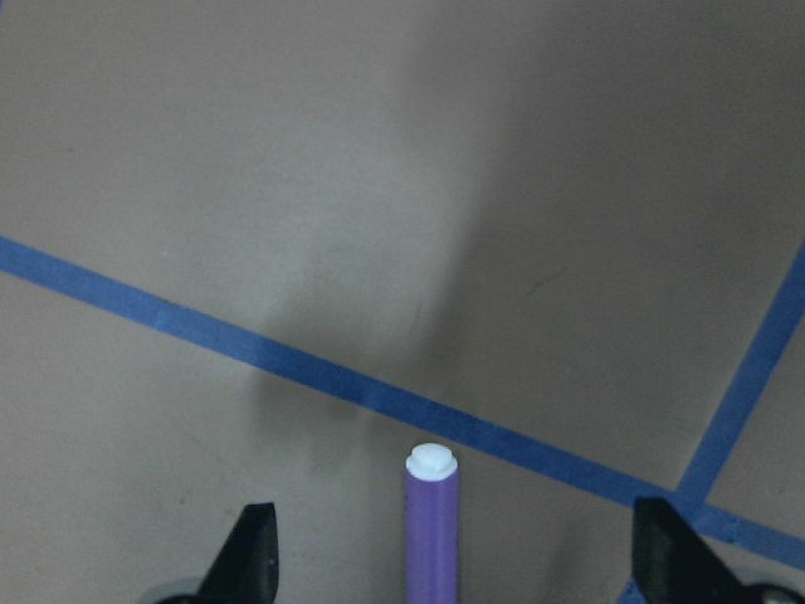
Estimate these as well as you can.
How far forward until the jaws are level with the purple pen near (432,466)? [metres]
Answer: Counting only the direction the gripper points, the purple pen near (432,466) is ahead of the jaw tips by 0.013 metres.
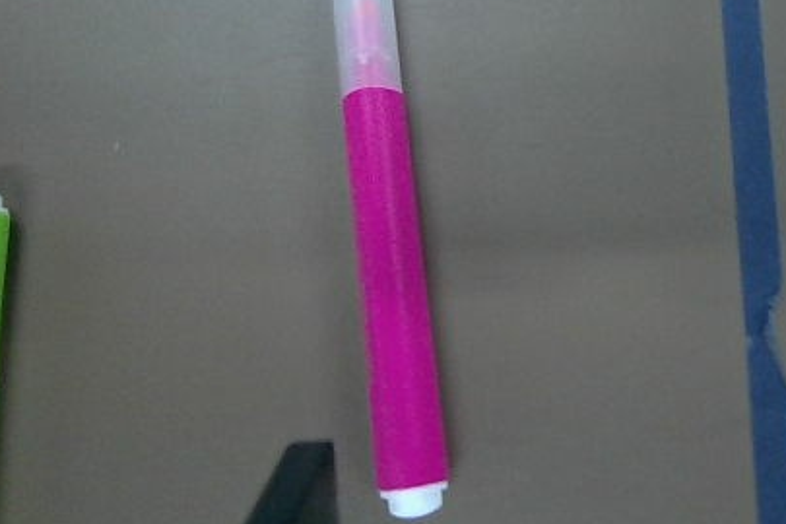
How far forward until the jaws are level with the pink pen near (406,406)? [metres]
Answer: Counting only the direction the gripper points, the pink pen near (406,406) is ahead of the jaw tips by 0.041 metres.
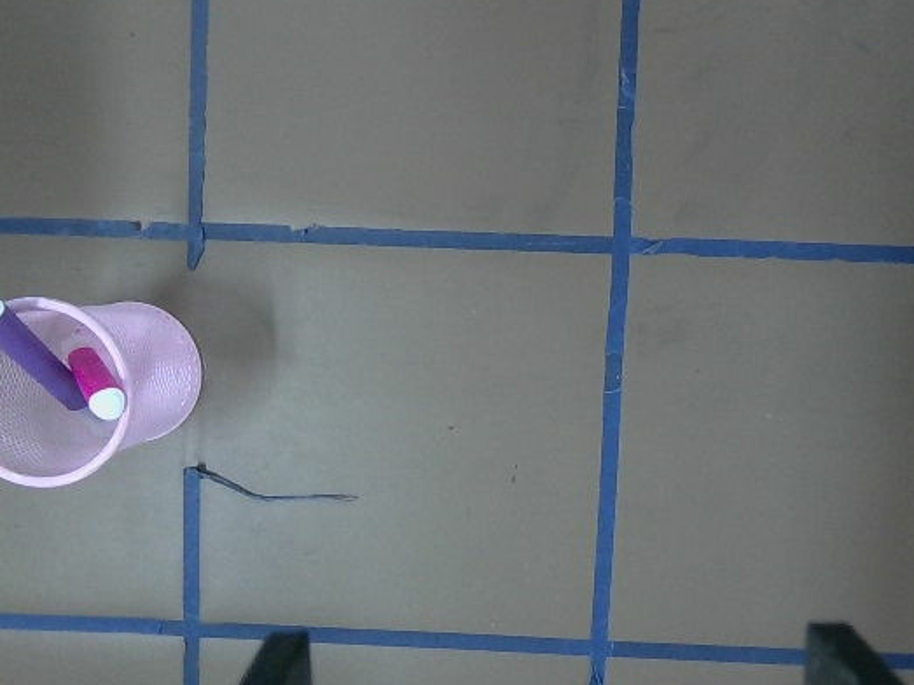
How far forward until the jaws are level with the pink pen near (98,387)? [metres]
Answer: Counting only the direction the gripper points, the pink pen near (98,387) is ahead of the jaw tips by 0.234 metres.
